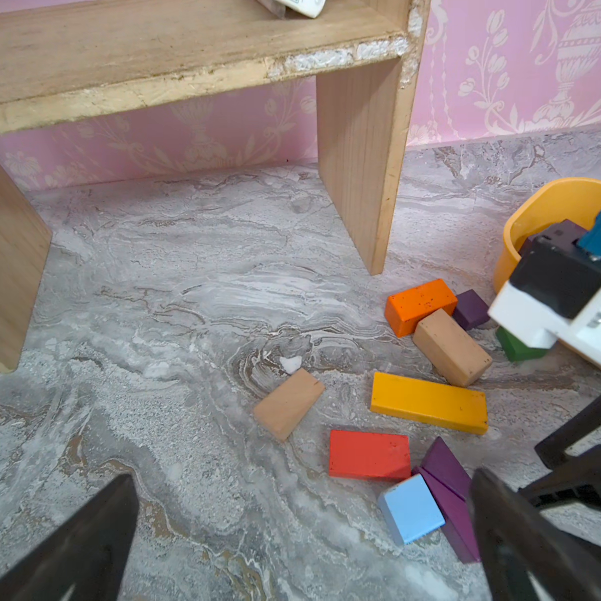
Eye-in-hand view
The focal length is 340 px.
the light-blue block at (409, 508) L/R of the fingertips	right
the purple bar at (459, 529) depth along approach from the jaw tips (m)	0.065
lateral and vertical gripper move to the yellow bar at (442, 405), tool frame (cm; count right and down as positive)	[11.2, 11.0]
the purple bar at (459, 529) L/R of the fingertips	right
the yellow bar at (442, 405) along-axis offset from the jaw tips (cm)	14.3
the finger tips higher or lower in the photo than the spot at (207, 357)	lower
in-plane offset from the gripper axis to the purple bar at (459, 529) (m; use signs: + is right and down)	[0.098, 0.131]
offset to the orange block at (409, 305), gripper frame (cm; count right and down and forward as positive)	[9.8, 6.3, 21.4]
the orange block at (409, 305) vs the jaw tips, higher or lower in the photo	higher
